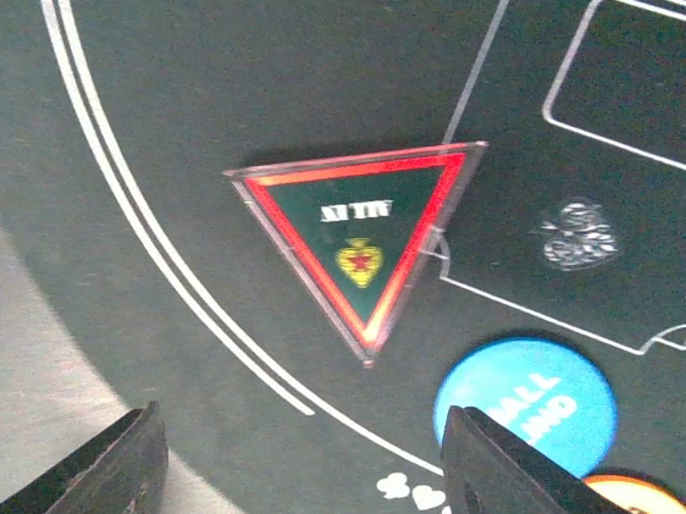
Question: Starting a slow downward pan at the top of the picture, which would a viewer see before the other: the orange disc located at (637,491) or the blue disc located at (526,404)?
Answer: the blue disc

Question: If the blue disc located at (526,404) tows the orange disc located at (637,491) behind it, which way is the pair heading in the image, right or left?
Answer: left

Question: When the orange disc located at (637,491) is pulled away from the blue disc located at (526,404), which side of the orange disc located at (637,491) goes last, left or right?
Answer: left

